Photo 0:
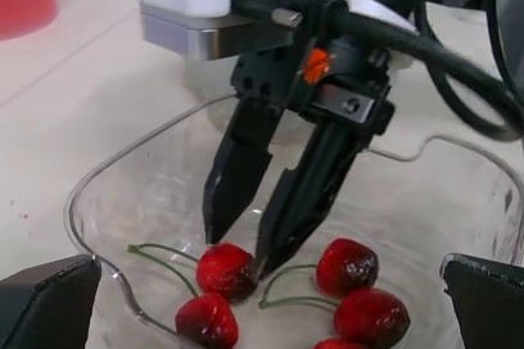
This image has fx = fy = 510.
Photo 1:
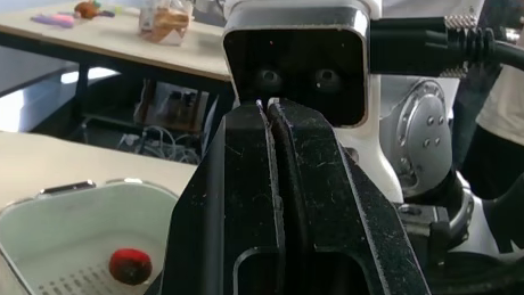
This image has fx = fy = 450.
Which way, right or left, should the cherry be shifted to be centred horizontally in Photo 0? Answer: left
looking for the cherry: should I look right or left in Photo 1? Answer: left
